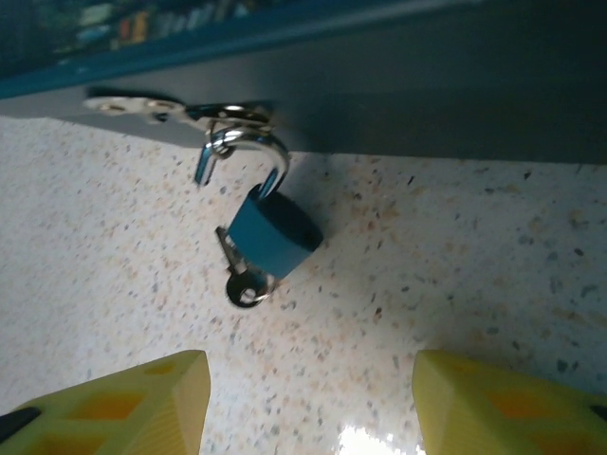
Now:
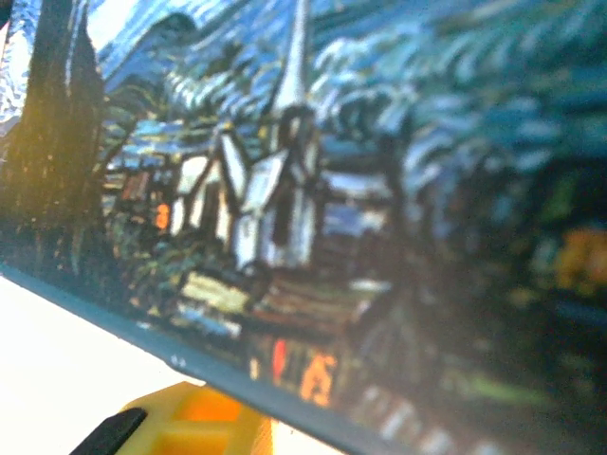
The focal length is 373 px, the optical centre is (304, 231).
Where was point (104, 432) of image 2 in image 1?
on the gripper
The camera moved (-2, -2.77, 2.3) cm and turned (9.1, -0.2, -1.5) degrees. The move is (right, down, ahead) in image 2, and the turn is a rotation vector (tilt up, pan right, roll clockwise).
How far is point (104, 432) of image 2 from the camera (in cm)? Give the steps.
Same point in image 1: it moves with the camera, so can't triangulate
Depth ≈ 5.8 cm
